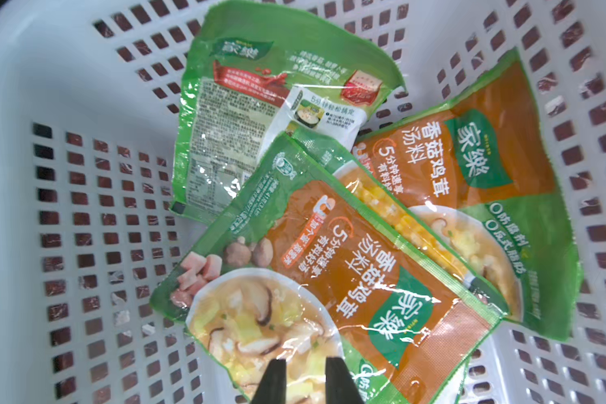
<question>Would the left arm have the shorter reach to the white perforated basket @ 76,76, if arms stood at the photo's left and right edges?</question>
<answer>yes</answer>
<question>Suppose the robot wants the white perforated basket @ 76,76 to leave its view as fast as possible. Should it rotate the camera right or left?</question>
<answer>right</answer>
